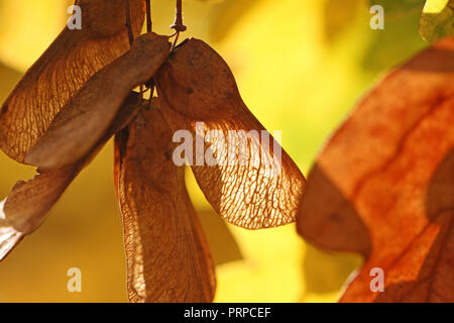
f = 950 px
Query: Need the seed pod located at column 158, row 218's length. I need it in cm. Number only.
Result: 4
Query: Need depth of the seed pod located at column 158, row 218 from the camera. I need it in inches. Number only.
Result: 7
